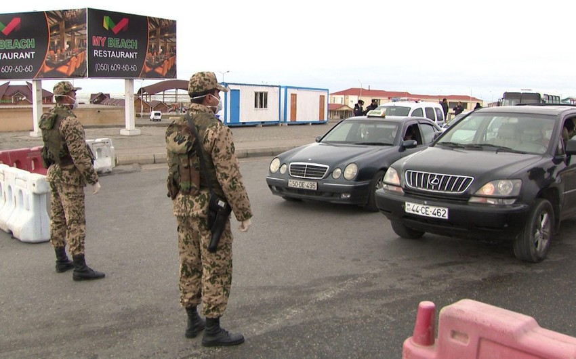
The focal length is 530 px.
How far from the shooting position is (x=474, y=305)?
8.20 feet

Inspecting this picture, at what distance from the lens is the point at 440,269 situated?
211 inches

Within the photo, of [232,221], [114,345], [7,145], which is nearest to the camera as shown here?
[114,345]

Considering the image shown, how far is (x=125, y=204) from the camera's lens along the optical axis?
8555 millimetres

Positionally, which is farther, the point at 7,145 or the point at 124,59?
the point at 124,59

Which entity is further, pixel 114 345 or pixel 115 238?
pixel 115 238

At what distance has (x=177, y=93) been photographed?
5956cm

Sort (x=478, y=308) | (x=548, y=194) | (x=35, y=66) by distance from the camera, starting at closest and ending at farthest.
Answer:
(x=478, y=308), (x=548, y=194), (x=35, y=66)

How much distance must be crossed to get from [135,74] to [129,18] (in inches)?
82.6

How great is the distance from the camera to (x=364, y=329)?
3912 mm

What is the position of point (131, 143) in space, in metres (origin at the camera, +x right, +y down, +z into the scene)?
(-5.27, -1.22, 17.75)

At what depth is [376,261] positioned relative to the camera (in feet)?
18.4

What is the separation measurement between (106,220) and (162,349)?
168 inches

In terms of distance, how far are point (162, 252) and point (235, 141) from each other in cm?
1388

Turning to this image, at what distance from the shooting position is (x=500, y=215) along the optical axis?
504cm

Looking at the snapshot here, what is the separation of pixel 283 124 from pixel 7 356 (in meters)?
28.2

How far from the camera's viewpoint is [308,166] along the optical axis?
25.8 feet

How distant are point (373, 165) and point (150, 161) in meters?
7.69

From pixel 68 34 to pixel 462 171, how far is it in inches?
707

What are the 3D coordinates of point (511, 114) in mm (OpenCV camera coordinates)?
(2757, -807, 6527)

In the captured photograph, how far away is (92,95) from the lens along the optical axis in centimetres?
7619

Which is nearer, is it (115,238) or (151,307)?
(151,307)

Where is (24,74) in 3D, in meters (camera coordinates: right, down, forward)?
(-9.81, -3.90, 19.70)
